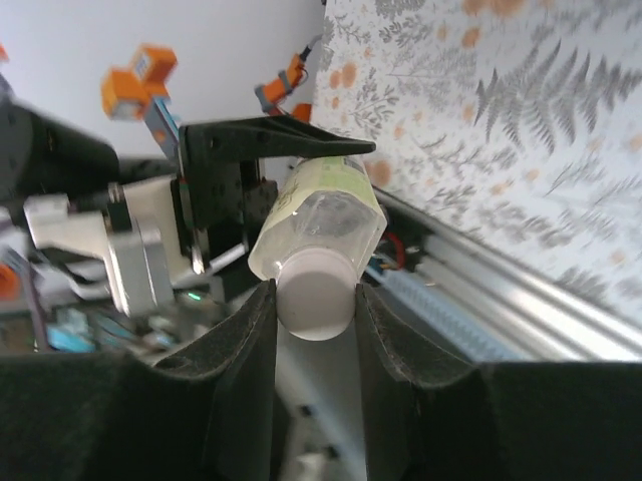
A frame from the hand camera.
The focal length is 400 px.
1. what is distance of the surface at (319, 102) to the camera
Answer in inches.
The depth is 28.3 inches.
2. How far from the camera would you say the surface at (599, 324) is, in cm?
Around 35.2 centimeters.
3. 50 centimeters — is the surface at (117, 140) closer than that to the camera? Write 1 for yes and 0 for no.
0
